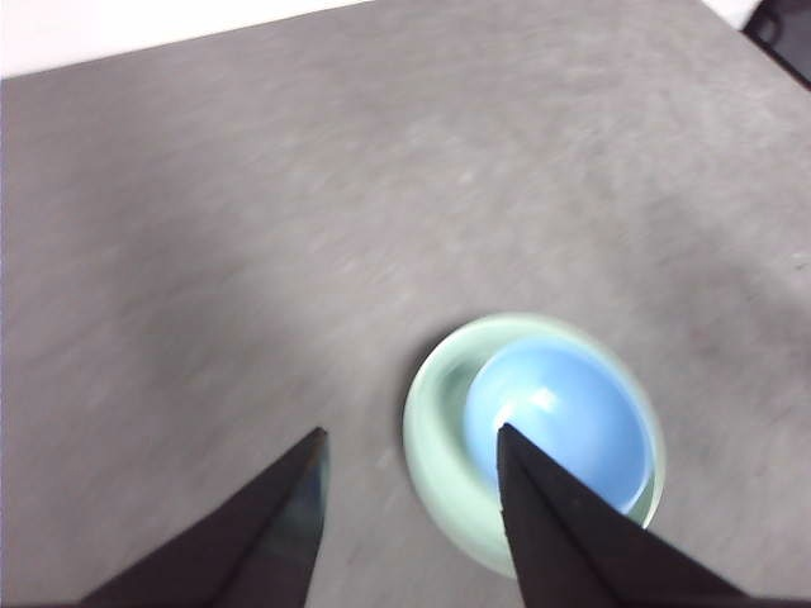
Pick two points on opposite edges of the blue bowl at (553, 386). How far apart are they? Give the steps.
Actual span ≈ 13.3 cm
Edges: (466, 399), (648, 435)
Span in the image = √((648 - 466)² + (435 - 399)²) = 186 px
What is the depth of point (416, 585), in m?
0.39
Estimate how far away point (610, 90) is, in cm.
70.4
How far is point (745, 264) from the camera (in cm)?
60.5
